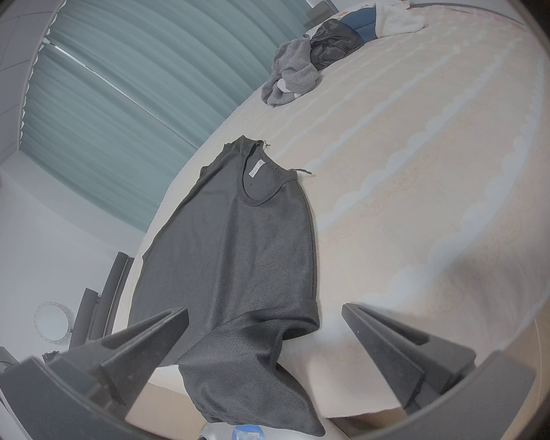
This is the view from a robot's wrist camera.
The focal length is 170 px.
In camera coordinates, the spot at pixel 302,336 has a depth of 9.9 cm.
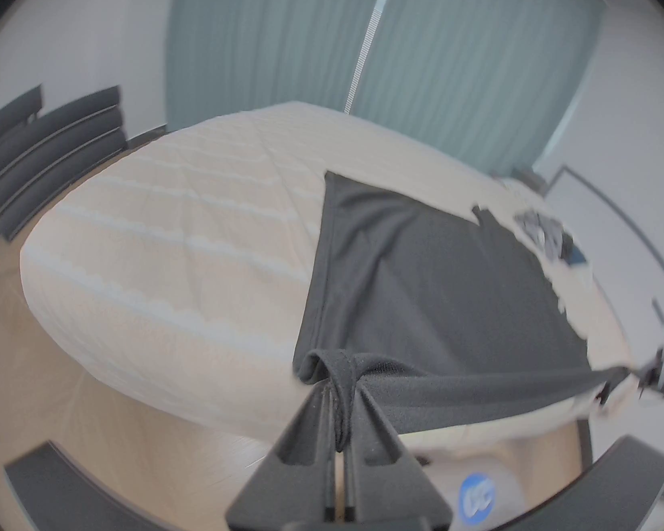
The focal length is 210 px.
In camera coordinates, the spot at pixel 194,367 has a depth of 12.4 cm.
